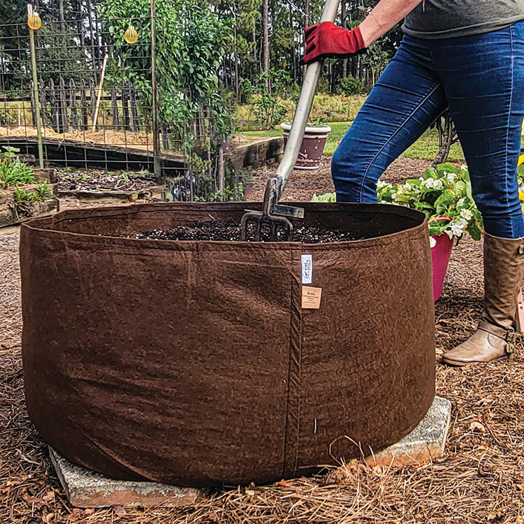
What is the longest measurement of the brown fabric planter at [224, 342]? Round it. Spell it out. three feet
Is the red glove at [331, 42]'s width under 0.2 feet? True or false? false
Which is the more distant of the brown fabric planter at [224, 342] and the red glove at [331, 42]? the red glove
